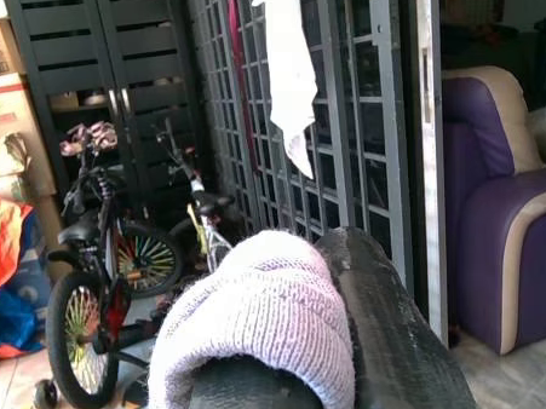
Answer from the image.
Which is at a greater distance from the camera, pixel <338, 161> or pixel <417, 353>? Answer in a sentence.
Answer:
Checking pixel <338, 161> against pixel <417, 353>, the farther from the camera turns out to be pixel <338, 161>.
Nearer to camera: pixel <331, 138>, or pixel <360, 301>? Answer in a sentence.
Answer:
Checking pixel <331, 138> against pixel <360, 301>, the one with less depth is pixel <360, 301>.
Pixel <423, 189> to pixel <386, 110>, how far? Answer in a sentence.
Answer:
The 3D distance between pixel <423, 189> and pixel <386, 110> comes to 0.236 m.
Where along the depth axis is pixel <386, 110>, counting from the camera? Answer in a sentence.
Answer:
Pixel <386, 110> is at a depth of 1.038 m.
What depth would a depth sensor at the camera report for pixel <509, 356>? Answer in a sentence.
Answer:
In this image, the depth of pixel <509, 356> is roughly 1.302 m.
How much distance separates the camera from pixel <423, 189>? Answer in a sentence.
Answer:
The picture puts pixel <423, 189> at a depth of 1.166 m.
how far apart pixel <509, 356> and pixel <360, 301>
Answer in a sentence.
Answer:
The Euclidean distance from pixel <509, 356> to pixel <360, 301> measures 1.434 m.
